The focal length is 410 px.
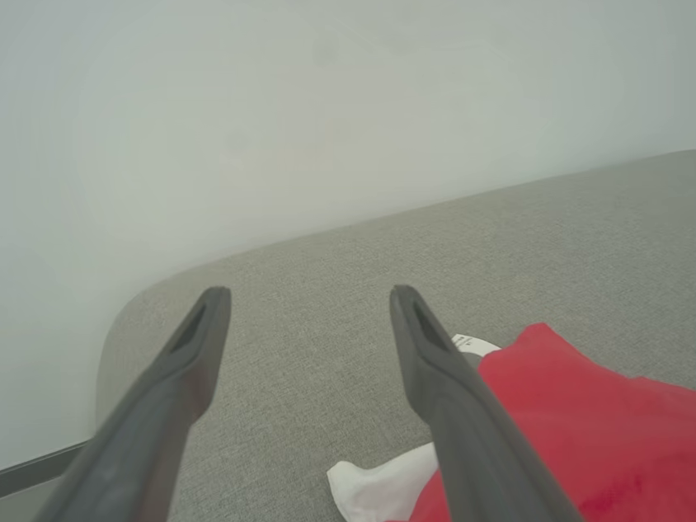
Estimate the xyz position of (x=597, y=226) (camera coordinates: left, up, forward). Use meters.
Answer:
(-0.256, 0.035, 0.422)

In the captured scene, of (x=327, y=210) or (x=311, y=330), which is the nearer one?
(x=311, y=330)

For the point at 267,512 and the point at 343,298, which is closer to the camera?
the point at 267,512

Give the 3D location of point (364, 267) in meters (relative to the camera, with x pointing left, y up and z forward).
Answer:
(-0.015, -0.006, 0.344)

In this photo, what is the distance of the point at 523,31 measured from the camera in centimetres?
47.5

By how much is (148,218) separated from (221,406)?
0.870ft

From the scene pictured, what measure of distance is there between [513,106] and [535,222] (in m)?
0.18

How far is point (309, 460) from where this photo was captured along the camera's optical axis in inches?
8.06

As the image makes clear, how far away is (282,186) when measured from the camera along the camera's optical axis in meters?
0.46

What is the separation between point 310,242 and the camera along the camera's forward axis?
0.38 metres

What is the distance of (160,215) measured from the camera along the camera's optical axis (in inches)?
16.59

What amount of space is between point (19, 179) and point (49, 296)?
5.28 inches

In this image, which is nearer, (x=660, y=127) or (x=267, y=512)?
(x=267, y=512)

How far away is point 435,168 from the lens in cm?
53.1

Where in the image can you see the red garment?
[621,439]

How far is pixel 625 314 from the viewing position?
30.2cm

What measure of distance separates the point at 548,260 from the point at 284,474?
0.29 metres

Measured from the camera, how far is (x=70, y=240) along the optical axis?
0.39 metres
